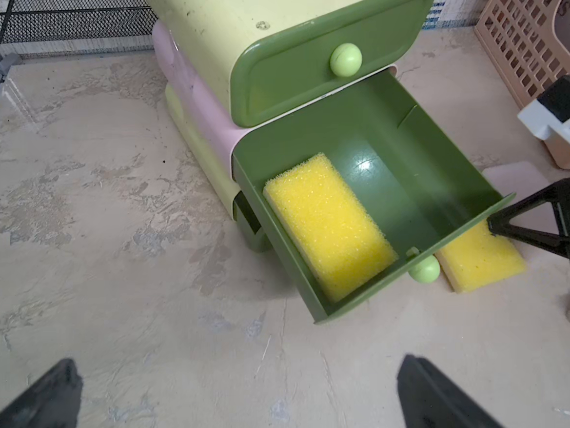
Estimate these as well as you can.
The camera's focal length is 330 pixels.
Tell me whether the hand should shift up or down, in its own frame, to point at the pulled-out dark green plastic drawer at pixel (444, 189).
Down.

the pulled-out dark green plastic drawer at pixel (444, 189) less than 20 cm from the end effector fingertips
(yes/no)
No.

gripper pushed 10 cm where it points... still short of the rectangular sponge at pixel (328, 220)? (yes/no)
Yes.

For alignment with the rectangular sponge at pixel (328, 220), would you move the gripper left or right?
Right.

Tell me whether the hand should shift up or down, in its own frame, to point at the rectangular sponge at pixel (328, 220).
Down.

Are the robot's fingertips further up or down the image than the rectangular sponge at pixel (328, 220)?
Down.

